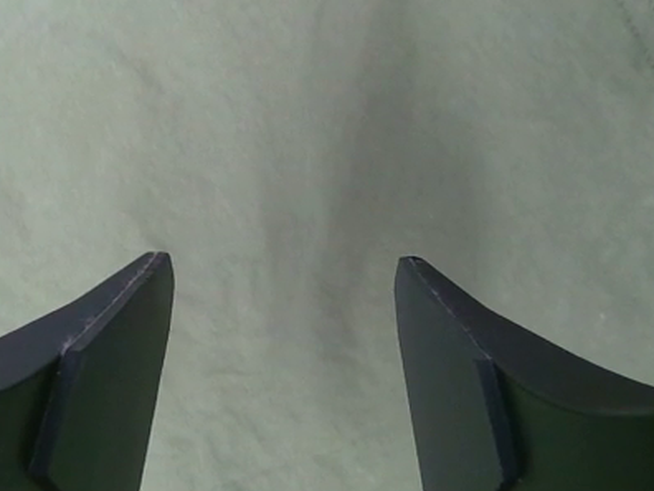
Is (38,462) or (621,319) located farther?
(621,319)

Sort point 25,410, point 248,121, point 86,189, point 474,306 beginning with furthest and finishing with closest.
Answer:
point 86,189 → point 248,121 → point 474,306 → point 25,410

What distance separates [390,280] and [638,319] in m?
0.068

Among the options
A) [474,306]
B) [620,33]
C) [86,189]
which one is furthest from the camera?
[86,189]

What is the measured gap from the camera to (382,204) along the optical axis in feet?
0.651

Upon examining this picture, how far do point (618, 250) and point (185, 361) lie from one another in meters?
0.140

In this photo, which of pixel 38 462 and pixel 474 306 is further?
pixel 474 306

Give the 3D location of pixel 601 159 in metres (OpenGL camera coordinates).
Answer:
(0.075, 0.024, -0.179)

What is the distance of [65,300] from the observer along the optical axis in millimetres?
237

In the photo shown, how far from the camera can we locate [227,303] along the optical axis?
0.217 m

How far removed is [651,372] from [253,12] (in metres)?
0.158

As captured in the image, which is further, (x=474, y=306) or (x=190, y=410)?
(x=190, y=410)

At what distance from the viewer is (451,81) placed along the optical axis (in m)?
0.189

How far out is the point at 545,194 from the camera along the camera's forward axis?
0.604ft

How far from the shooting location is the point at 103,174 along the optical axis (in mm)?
229

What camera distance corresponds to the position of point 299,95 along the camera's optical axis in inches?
8.02

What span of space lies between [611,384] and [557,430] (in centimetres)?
2.1

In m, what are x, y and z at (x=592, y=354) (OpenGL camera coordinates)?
(0.073, -0.030, -0.184)

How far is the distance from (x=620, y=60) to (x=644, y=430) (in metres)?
0.153

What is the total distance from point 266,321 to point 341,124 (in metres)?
0.068

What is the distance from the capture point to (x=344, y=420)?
0.680 feet

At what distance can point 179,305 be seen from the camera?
223mm

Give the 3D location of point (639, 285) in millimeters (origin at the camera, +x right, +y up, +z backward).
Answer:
(84, -10, -179)
